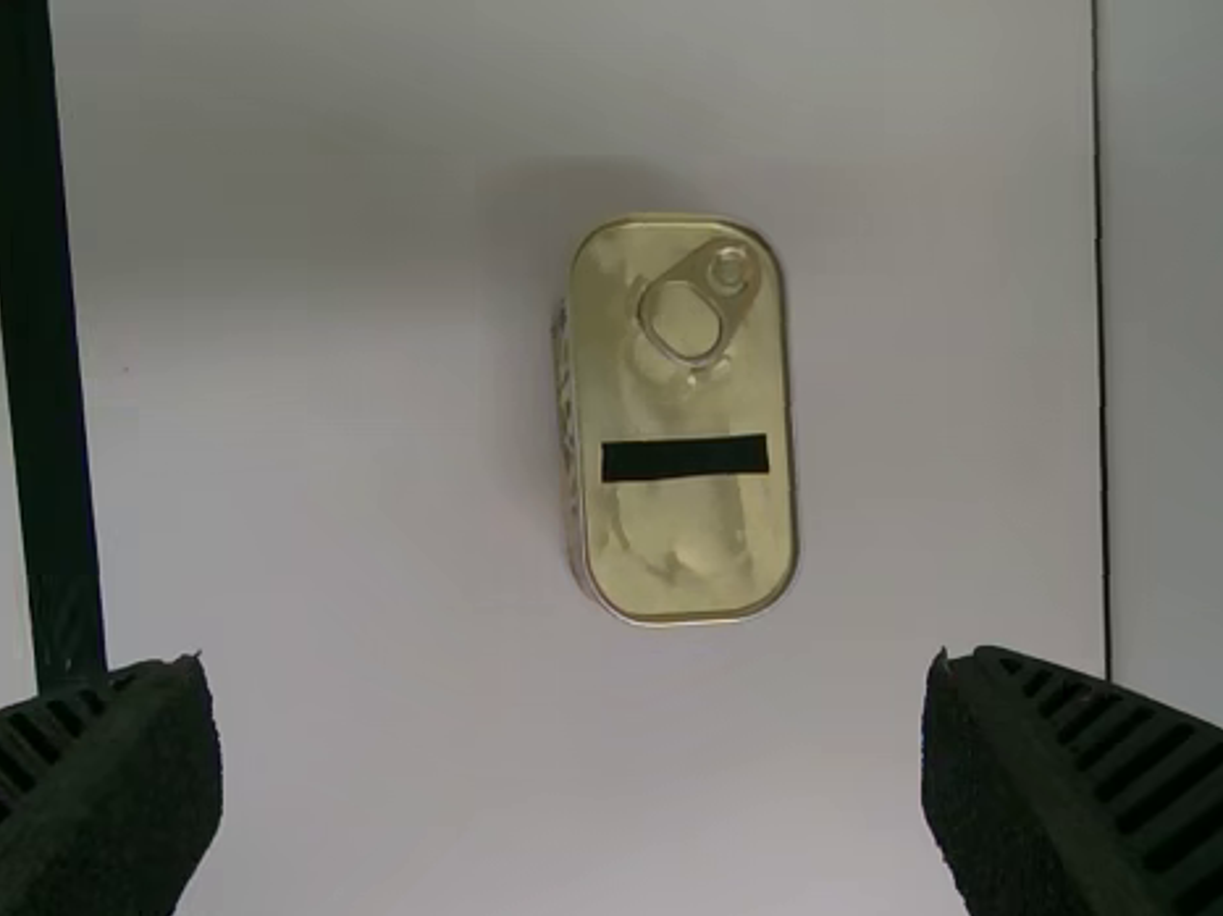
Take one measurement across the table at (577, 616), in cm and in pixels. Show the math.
Real size ≈ 29.6 cm
Endpoints: (108, 616), (1100, 616)
Apparent size = 1100 − 108 = 992 px
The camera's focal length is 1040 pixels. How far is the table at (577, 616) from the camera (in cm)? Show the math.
Depth = focal length × real size / apparent size = 1040 × 29.6 / 992 = 31.0 cm
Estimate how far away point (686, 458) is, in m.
0.257
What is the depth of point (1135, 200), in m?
0.311
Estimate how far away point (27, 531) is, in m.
0.272
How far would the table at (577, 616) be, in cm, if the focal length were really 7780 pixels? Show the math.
Depth = focal length × real size / apparent size = 7780 × 29.6 / 992 = 232.1 cm
